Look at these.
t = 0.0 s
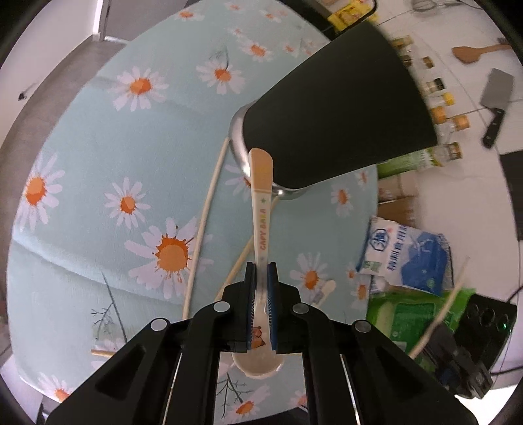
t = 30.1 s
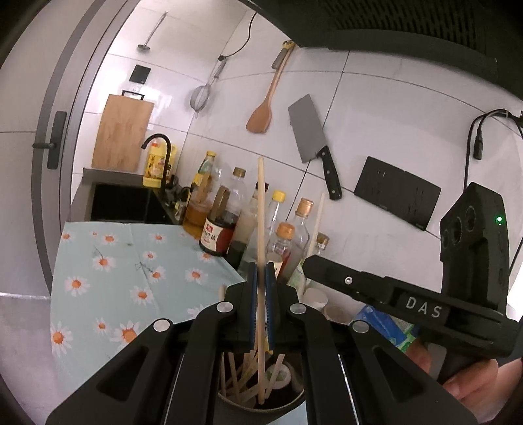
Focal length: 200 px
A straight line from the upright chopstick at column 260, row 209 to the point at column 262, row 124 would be 52.4 cm long.
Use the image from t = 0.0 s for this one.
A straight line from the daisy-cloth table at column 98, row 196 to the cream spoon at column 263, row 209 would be 12.4 cm long.
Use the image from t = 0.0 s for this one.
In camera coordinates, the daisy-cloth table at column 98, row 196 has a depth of 11.3 cm.
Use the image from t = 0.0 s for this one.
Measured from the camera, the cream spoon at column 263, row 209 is 12.5 cm away.
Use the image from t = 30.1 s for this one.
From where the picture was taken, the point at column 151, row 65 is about 65.3 cm away.
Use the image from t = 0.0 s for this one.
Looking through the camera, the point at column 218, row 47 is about 19.1 cm away.
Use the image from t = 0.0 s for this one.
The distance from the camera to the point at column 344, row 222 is 27.9 cm.
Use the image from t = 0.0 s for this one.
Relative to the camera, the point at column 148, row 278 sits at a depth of 13.0 cm.
